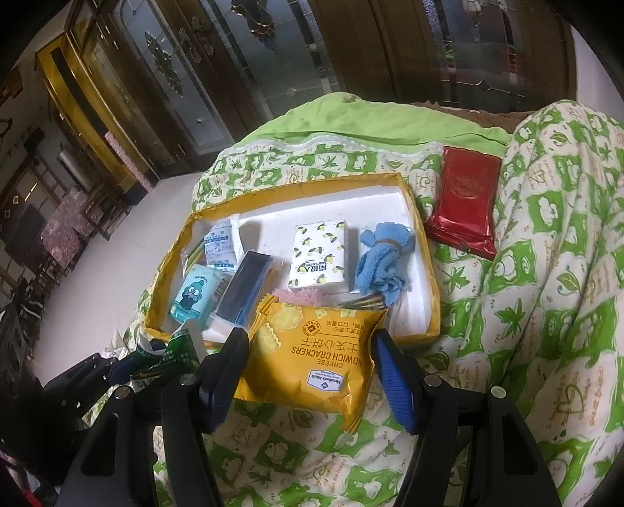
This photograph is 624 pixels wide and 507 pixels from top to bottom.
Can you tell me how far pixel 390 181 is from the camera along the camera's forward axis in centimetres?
25.1

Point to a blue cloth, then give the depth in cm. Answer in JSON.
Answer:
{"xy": [382, 261], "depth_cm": 18.6}

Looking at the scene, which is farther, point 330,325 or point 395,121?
point 395,121

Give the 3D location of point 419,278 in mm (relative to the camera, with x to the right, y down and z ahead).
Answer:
(103, 8, 203)

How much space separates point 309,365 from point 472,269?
17.3cm

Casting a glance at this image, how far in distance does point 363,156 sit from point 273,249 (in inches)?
6.98

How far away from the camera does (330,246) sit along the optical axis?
0.737 ft

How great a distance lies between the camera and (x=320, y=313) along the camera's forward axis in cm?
11.1

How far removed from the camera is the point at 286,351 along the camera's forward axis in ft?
0.341

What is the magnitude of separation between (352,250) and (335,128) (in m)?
0.227

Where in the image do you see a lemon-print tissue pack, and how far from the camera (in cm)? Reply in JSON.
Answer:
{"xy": [319, 253], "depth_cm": 22.4}

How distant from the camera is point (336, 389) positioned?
0.299 feet

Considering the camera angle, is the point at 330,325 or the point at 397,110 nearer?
the point at 330,325

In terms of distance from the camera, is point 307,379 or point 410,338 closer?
point 307,379

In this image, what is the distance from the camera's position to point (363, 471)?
0.399 feet

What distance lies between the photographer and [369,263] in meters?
0.190

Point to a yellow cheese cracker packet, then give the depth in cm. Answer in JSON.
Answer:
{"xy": [312, 359], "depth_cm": 9.9}

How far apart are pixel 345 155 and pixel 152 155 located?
8.187ft

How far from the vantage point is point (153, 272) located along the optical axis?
1239mm

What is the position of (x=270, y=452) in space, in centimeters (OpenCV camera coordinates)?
(-3.3, 16.0, 16.2)

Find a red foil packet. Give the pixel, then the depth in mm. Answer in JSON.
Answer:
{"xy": [463, 202], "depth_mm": 200}
